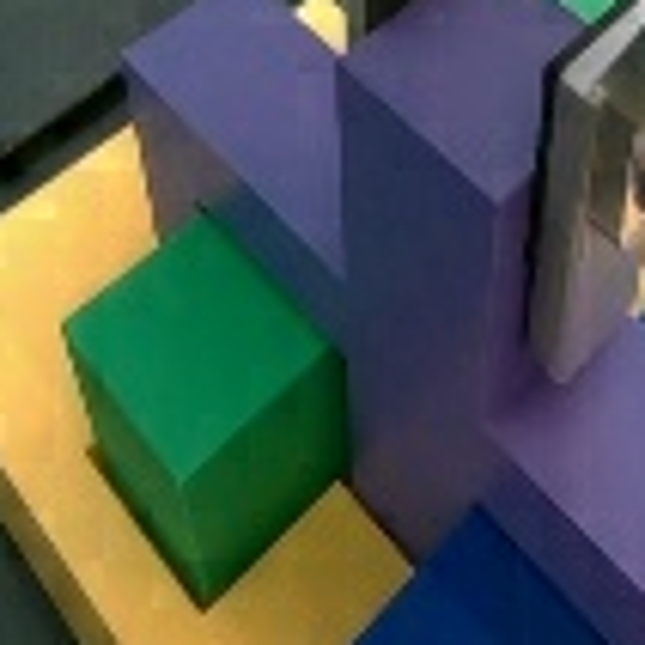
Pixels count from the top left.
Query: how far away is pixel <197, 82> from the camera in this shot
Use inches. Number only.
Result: 7.2
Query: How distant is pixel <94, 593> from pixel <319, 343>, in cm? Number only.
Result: 5.7
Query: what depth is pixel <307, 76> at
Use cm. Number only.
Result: 18.3
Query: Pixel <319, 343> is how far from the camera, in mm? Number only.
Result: 168
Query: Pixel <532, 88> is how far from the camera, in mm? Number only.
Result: 126
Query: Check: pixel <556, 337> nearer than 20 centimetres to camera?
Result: Yes.
